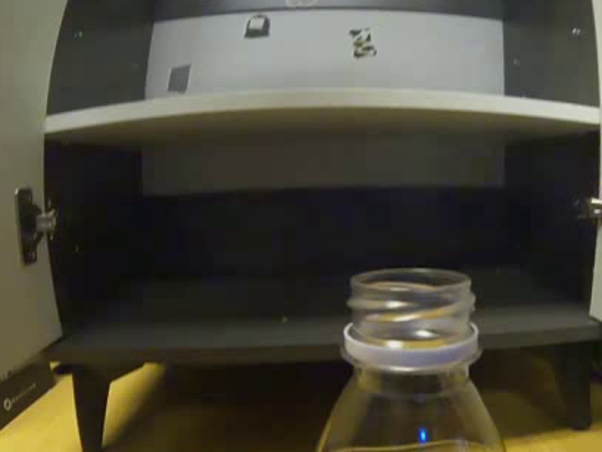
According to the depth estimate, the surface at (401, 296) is 105 mm from the camera.
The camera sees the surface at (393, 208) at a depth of 571 mm.
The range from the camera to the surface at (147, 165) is 570 mm.
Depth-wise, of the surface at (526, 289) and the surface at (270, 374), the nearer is the surface at (526, 289).
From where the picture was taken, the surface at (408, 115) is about 359 mm away.
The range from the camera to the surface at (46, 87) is 329 mm.
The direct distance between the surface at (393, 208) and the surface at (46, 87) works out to 420 mm.
